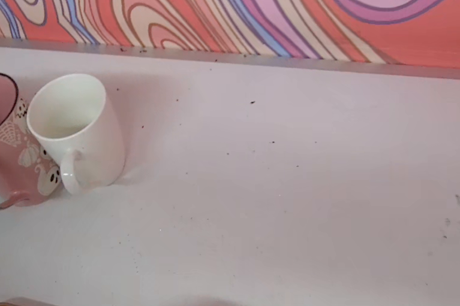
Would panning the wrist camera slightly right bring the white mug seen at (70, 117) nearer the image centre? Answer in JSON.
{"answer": "no"}
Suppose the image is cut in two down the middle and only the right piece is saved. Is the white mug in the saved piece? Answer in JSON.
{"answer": "no"}
